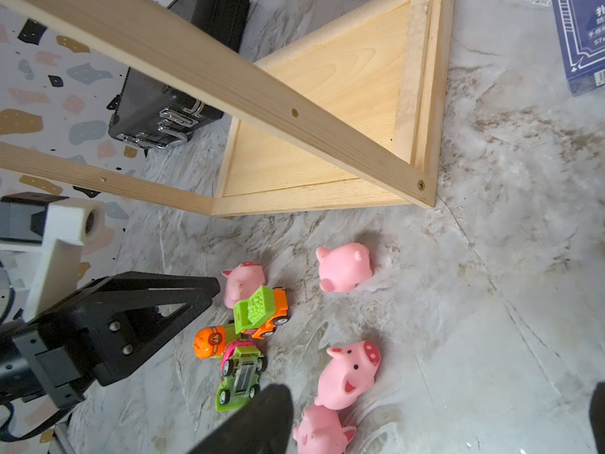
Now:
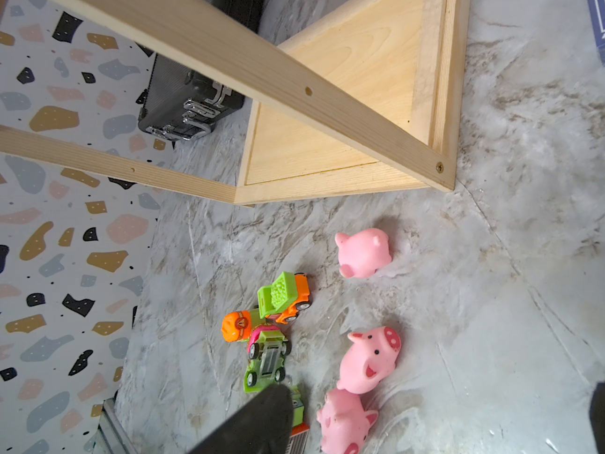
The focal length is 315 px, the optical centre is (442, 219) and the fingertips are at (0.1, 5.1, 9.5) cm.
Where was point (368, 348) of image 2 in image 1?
[347, 363]
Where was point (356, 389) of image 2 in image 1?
[334, 404]
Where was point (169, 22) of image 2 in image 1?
[161, 47]
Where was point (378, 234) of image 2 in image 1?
[359, 248]
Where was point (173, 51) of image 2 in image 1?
[168, 76]
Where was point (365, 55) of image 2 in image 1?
[349, 73]
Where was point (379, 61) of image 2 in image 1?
[364, 80]
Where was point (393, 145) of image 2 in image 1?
[375, 164]
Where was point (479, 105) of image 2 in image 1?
[459, 126]
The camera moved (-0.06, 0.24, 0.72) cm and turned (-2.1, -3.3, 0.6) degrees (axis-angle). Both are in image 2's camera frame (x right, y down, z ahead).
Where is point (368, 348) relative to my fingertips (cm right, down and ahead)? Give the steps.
Same point in image 1: (347, 363)
Lens distortion: small
Without the rotation = (347, 363) rotated by (2.1, 3.3, -0.6) degrees = (369, 348)
Shift in x = 369 − 368 = 1 px, too small to triangulate
Depth ≈ 20.8 cm
Right of the camera ≈ -4.9 cm
Down from the camera ≈ 8.0 cm
From the fingertips = (right, down, depth) − fingertips = (-4.9, 8.0, 20.8) − (0.1, 5.1, 9.5) = (-5.0, 2.9, 11.3) cm
Between the fingers? no
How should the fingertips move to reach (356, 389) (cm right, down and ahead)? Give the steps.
Same point in image 1: (334, 404)
Lens distortion: small
Without the rotation = (334, 404) rotated by (2.1, 3.3, -0.6) degrees = (358, 387)
Shift in x = 358 − 356 = 2 px, too small to triangulate
Depth ≈ 21.2 cm
Right of the camera ≈ -5.8 cm
Down from the camera ≈ 10.7 cm
From the fingertips = (right, down, depth) − fingertips = (-5.8, 10.7, 21.2) − (0.1, 5.1, 9.5) = (-5.9, 5.6, 11.7) cm
Between the fingers? no
